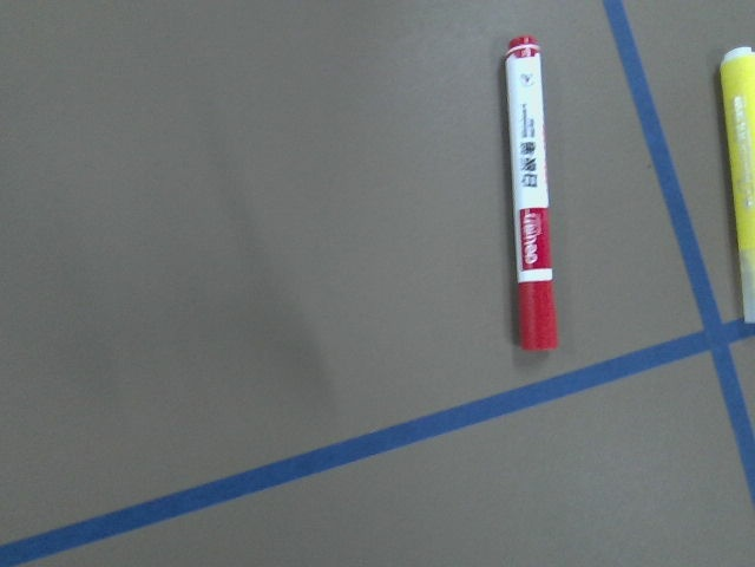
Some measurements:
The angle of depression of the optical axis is 85 degrees.
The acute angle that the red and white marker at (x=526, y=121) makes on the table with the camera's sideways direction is 87 degrees.
